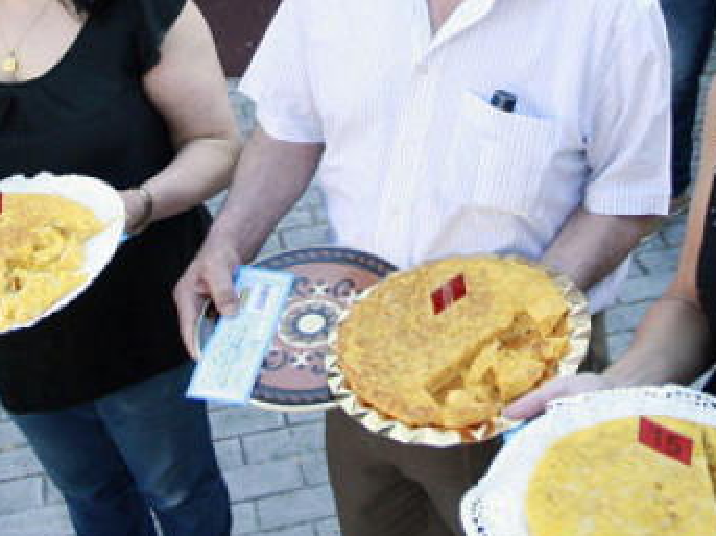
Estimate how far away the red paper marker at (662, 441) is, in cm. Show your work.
Edges: (637, 428), (694, 453)
True span parallel to the image plane ~ 10.5 cm
Span in the image = sqrt((694 - 637)**2 + (453 - 428)**2) = 62 px
Focal length ~ 1280 px
Depth = focal length * true span / span in the image = 1280 * 10.5 / 62 = 216.8 cm
